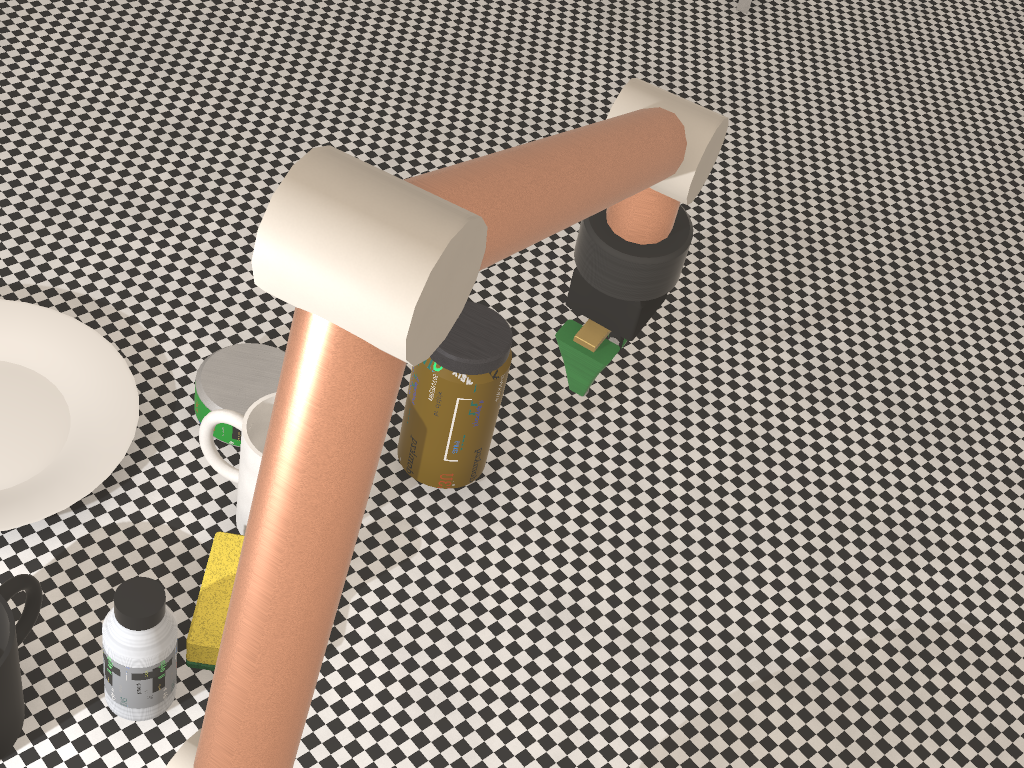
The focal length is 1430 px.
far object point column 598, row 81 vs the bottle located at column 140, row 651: point column 598, row 81
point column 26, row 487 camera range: 101.1 cm
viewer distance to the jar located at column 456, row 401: 101.2 cm
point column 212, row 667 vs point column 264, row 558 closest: point column 264, row 558
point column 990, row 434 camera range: 124.0 cm
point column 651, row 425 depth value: 117.4 cm
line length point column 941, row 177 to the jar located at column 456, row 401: 73.4 cm
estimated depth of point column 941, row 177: 150.7 cm
